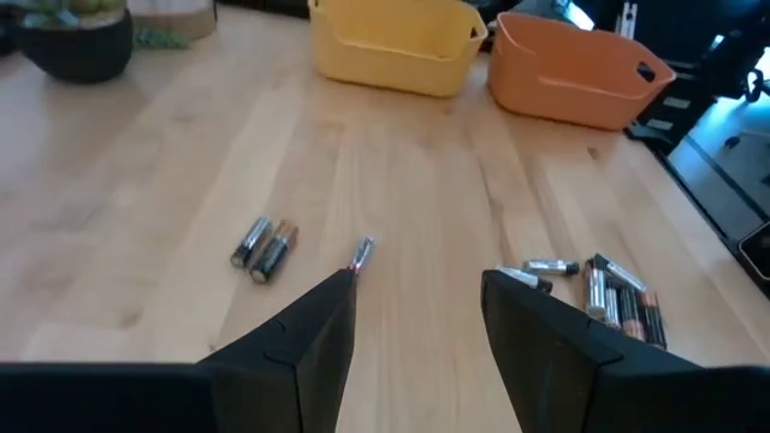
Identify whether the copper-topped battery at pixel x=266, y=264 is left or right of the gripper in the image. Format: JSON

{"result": "left"}

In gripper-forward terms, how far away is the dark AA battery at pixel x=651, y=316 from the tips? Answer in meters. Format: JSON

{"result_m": 0.142}

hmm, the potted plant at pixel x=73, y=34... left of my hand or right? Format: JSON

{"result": "left"}

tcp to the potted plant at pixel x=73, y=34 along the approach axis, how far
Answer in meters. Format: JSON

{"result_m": 0.274}

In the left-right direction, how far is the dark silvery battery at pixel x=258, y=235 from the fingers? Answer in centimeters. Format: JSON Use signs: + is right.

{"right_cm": -10.2}

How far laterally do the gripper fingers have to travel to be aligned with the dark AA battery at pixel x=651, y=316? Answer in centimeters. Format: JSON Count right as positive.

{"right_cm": 17.9}

